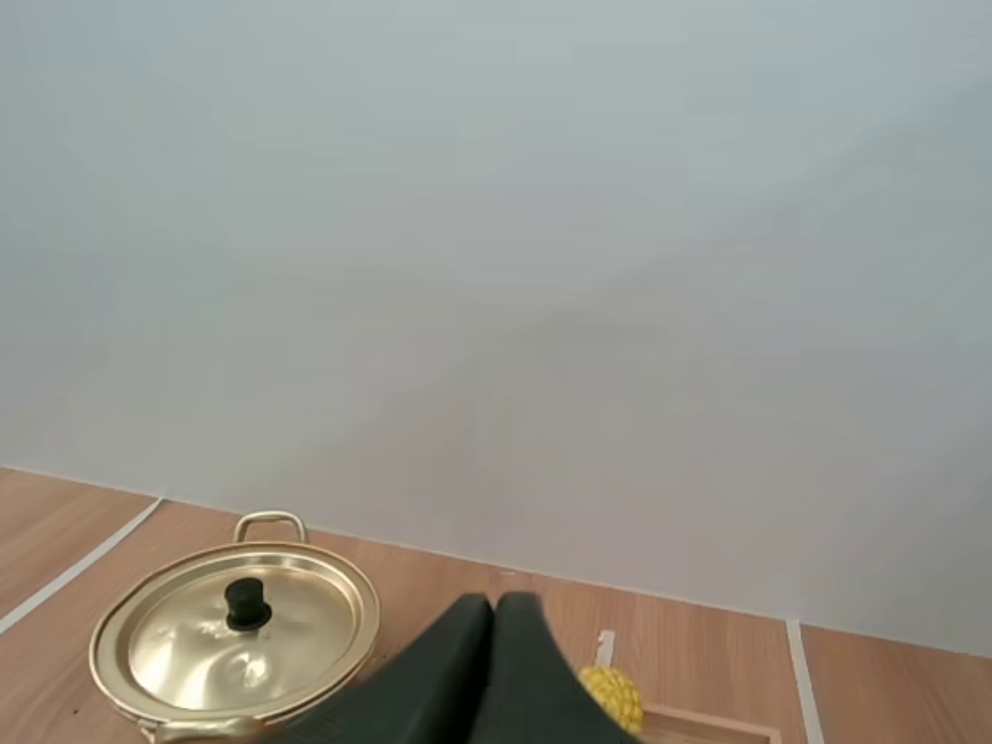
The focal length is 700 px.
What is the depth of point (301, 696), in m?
0.402
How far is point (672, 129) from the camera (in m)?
0.466
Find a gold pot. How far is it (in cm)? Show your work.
Location: (240, 635)
Endpoints: (120, 711), (354, 565)
Size in pixels = √((354 - 120)² + (711 - 565)²) = 276 px
Physical size ≈ 16.8 cm
Distance = focal length × physical size / size in pixels = 700 × 16.8 / 276 = 42.6 cm
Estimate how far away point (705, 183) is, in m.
0.478
